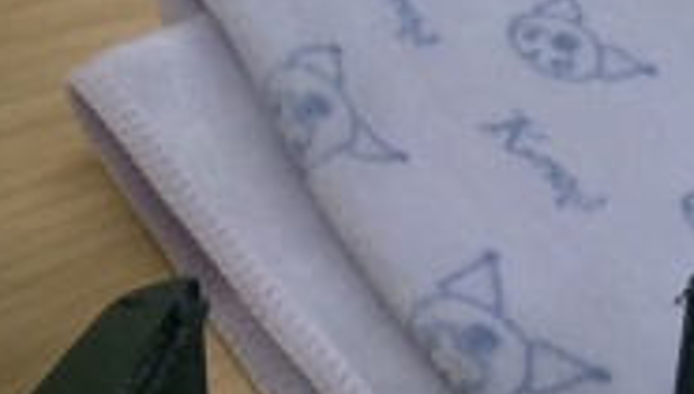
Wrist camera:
[request] The surface at (365, 212): less than 20 cm from camera? Answer yes or no.
[reply] Yes.
[request] What is the distance between the camera and the towel at (688, 121) in centimeters? Round it.
[reply] Around 16 cm.
[request] Answer this for the image: the surface at (433, 181) closer to the camera than the surface at (504, 54)? Answer yes or no.
[reply] Yes.
[request] For this photo, is the surface at (106, 272) or the surface at (148, 380) closer to the camera?
[reply] The surface at (148, 380).
[request] please estimate depth for the surface at (609, 317)
Answer in centimeters. Round it.
[reply] Around 13 cm.
[request] The surface at (527, 208) is how far from the camera in centimeters? Round it.
[reply] Around 14 cm.
